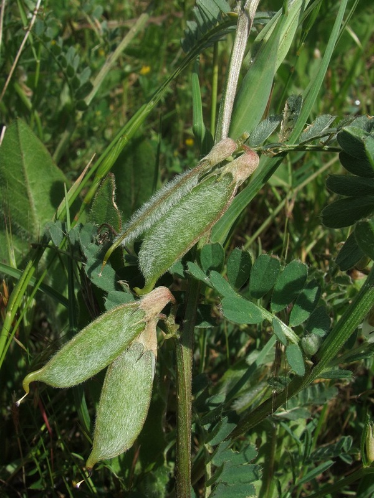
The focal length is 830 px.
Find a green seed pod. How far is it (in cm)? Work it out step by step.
Pixel: (100, 342)
Edges: (17, 403), (169, 292)
Apparent size = √((169 − 17)² + (403 − 292)²) = 188 px
True size ≈ 4.0 cm
Depth = focal length × true size / apparent size = 830 × 4.0 / 188 = 17.7 cm
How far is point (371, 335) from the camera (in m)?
0.187
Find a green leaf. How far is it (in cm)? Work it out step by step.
Pixel: (256, 86)
Edges: (235, 139), (281, 19)
Apparent size = √((281 − 235)² + (139 − 19)²) = 129 px
True size ≈ 3.0 cm
Depth = focal length × true size / apparent size = 830 × 3.0 / 129 = 19.3 cm
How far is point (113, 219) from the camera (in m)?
0.209
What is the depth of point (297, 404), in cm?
23.0
